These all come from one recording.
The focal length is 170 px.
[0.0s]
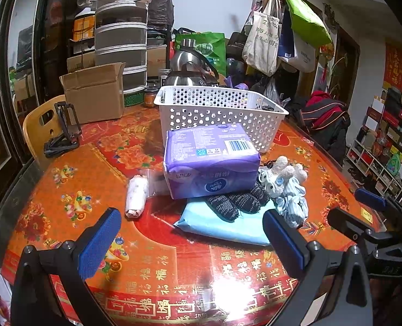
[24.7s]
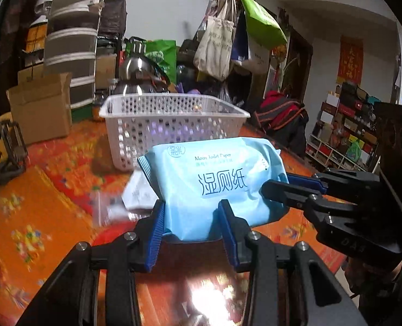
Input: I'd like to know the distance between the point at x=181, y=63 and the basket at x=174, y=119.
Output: 44.4 inches
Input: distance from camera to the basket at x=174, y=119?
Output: 10.8 inches
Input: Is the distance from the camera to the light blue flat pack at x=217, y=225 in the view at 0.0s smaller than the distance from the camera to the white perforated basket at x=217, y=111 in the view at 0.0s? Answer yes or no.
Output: Yes
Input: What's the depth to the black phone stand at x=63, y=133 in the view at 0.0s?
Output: 12.6 inches
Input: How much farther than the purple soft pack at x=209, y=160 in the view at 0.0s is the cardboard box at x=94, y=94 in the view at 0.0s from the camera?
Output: 9.6 inches
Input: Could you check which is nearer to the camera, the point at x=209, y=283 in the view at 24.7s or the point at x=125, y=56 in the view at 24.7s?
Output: The point at x=209, y=283 in the view at 24.7s
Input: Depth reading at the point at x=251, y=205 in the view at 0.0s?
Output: 8.8 inches
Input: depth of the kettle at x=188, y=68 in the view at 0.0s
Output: 19.7 inches
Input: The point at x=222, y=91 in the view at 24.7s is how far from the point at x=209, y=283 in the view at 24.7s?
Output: 40.5 inches
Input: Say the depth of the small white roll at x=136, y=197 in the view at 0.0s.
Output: 9.3 inches
